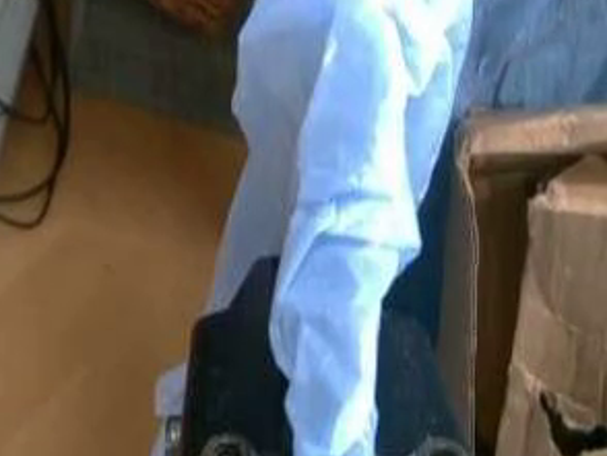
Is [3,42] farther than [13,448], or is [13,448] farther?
[3,42]

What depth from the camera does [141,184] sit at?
1.074m

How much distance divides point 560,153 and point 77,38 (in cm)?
101.5

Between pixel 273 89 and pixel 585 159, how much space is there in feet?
0.259

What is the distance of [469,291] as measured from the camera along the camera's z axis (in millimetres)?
163

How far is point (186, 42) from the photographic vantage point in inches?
43.71

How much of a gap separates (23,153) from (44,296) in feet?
0.601

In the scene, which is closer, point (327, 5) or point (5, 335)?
point (327, 5)

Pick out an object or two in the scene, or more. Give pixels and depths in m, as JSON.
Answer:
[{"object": "crinkled light-blue bag", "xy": [362, 112], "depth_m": 0.095}]

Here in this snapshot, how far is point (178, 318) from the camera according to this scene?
1.000 meters

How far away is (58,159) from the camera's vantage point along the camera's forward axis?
1.011 meters

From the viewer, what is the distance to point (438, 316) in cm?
17.4

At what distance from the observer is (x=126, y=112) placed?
112.2 centimetres

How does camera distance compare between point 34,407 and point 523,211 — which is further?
point 34,407

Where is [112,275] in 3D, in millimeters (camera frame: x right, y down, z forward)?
(-284, 54, 978)

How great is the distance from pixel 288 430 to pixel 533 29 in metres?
0.100

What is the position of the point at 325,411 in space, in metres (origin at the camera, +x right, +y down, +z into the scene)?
(0.003, 0.019, 0.091)

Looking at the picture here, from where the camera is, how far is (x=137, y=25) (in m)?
1.075
